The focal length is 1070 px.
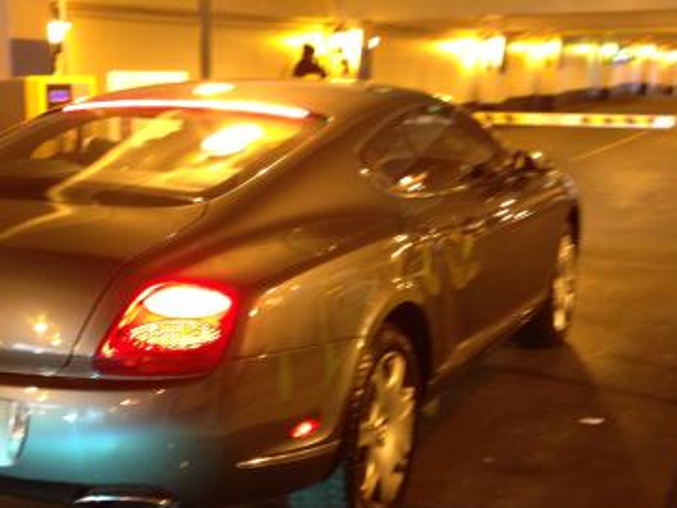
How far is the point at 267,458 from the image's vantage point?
10.4ft

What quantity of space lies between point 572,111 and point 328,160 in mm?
35700

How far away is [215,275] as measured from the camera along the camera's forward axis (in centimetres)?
309

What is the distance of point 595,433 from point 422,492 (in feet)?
3.62

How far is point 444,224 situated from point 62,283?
1687 mm

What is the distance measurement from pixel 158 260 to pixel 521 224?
2.42 metres

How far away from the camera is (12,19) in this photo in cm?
1233

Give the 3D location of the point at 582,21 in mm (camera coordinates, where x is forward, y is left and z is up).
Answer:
(26000, -5676, 5438)

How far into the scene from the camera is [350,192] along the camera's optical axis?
12.4 ft

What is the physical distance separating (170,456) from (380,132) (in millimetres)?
1711

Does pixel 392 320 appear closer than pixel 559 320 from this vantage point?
Yes

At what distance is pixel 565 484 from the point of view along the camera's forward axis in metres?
4.28

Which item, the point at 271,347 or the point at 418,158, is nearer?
the point at 271,347

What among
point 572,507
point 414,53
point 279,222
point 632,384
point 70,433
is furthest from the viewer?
point 414,53

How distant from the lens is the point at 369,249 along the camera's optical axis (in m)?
3.60

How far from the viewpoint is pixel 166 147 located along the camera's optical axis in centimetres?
410

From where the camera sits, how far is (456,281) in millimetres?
4262

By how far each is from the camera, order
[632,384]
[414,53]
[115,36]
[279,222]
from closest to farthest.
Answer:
[279,222], [632,384], [115,36], [414,53]

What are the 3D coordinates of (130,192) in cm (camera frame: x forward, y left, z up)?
(359, 70, 21)

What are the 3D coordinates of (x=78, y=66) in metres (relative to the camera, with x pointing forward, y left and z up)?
(14.19, 3.48, 2.51)

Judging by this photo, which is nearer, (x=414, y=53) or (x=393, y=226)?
(x=393, y=226)

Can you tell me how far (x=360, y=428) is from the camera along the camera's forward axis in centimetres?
352

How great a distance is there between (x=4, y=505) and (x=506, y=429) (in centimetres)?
225
